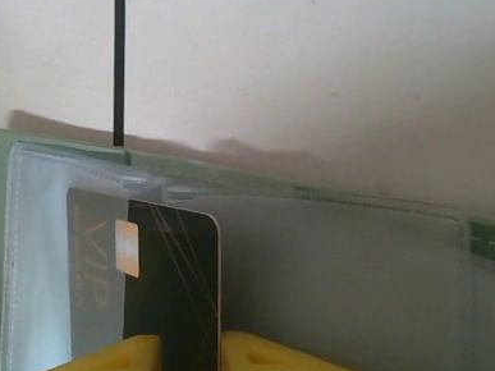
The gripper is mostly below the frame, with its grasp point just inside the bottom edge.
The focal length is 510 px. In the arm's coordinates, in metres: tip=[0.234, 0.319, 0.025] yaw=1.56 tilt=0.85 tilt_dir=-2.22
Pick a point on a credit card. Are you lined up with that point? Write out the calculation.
Credit card: pixel (154, 271)
Where the gripper would land if lowered vertically: (205, 353)
Gap right in the picture ≈ -0.014 m
Gap up in the picture ≈ 0.014 m
Picture right, in the arm's axes = (cos(yaw), sin(yaw)) = (cos(1.56), sin(1.56)) = (0.011, 1.000)
Picture up, in the arm's axes = (-sin(yaw), cos(yaw)) = (-1.000, 0.011)
Move = gap right * picture right + gap up * picture up = -0.014 * (0.011, 1.000) + 0.014 * (-1.000, 0.011) = (-0.014, -0.014) m
Target = tip + move = (0.234, 0.319) + (-0.014, -0.014) = (0.220, 0.305) m
Length of the move = sqrt((-0.014)^2 + (-0.014)^2) = 0.01980 m
Lined up (within 0.02 m)? 0.01980 < 0.02, so yes
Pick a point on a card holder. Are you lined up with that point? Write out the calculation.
Card holder: pixel (344, 285)
Where the gripper would land if lowered vertically: (205, 353)
Gap right in the picture ≈ 0.025 m
Gap up in the picture ≈ 0.015 m
Picture right, in the arm's axes = (cos(yaw), sin(yaw)) = (cos(1.56), sin(1.56)) = (0.011, 1.000)
Picture up, in the arm's axes = (-sin(yaw), cos(yaw)) = (-1.000, 0.011)
Move = gap right * picture right + gap up * picture up = 0.025 * (0.011, 1.000) + 0.015 * (-1.000, 0.011) = (-0.015, 0.025) m
Target = tip + move = (0.234, 0.319) + (-0.015, 0.025) = (0.219, 0.344) m
Length of the move = sqrt((-0.015)^2 + 0.025^2) = 0.029 m
Lined up (within 0.02 m)? 0.029 >= 0.02, so no
